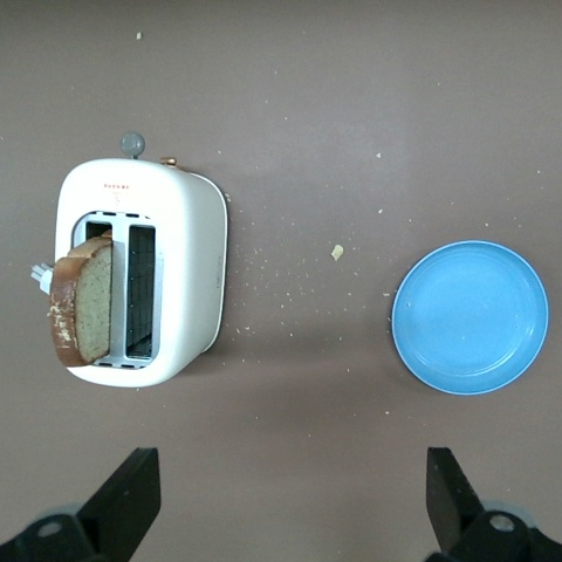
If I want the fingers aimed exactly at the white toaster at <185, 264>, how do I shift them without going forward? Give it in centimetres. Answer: 12.1 cm to the left and 5.9 cm up
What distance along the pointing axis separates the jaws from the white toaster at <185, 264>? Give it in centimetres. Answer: 27.2 cm
